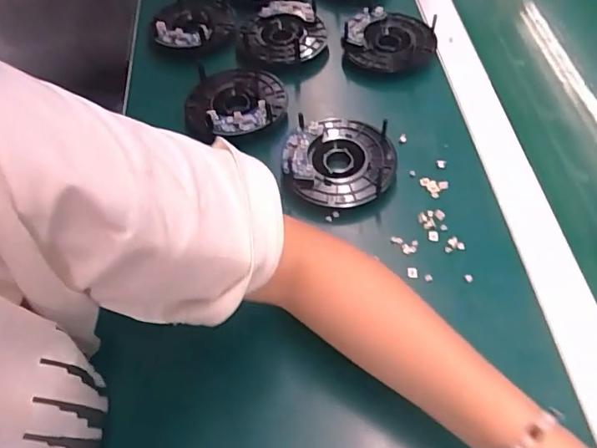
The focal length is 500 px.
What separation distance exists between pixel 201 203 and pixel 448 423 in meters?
0.179

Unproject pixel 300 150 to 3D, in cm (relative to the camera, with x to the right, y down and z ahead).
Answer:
(0.2, -6.7, 45.6)

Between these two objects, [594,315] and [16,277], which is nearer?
[16,277]

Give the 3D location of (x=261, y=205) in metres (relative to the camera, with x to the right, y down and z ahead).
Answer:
(-0.021, -0.011, 0.292)

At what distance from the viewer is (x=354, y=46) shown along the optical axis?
54.1 centimetres

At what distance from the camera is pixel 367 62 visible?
533mm

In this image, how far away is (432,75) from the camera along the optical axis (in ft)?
1.743

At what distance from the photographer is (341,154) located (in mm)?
462

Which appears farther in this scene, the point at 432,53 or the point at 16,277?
the point at 432,53

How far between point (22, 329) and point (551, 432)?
242 millimetres

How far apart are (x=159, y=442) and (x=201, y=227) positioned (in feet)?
0.570

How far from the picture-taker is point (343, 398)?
0.342 meters

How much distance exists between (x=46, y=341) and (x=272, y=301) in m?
0.147

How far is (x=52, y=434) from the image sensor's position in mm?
230

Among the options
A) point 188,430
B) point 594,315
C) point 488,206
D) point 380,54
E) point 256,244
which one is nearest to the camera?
point 256,244

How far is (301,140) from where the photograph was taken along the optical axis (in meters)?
0.460

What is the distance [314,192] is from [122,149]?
228 millimetres

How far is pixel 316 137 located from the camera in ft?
1.541

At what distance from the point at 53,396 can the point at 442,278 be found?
0.286m

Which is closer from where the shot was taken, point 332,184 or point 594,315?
point 594,315

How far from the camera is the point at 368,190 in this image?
1.428 ft

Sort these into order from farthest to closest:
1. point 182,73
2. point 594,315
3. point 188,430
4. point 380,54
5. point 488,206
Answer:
point 182,73
point 380,54
point 488,206
point 594,315
point 188,430

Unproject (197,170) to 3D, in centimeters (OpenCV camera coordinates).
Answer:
(-5.4, -2.8, 26.6)
